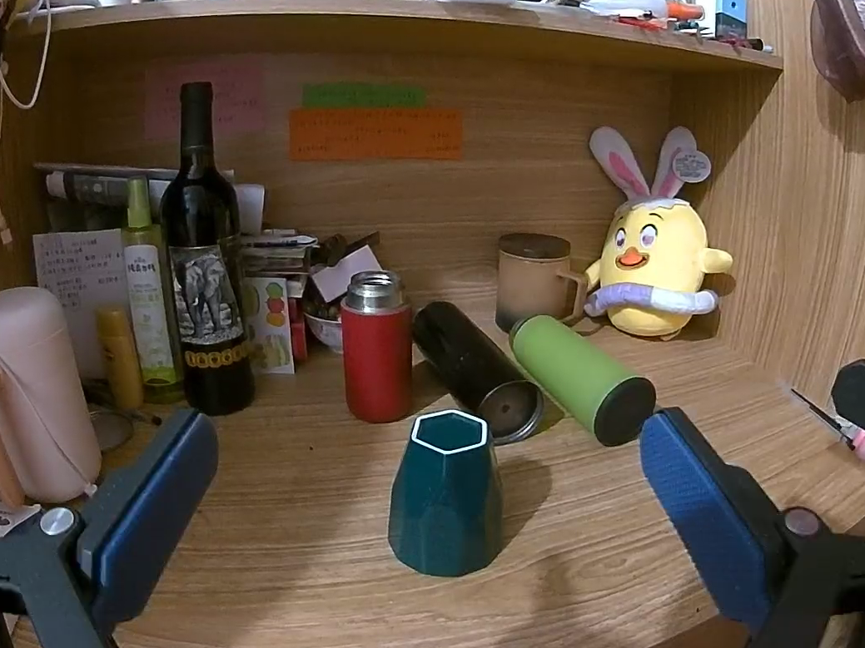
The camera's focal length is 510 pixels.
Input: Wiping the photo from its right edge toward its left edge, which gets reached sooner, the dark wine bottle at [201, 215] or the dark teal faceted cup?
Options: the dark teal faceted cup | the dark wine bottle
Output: the dark teal faceted cup
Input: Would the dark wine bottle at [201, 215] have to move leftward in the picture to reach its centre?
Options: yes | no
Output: no
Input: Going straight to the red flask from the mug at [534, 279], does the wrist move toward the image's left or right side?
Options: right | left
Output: left
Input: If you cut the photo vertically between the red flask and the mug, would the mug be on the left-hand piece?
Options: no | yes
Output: no
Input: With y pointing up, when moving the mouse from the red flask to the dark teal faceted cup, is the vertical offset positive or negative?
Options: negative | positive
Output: negative
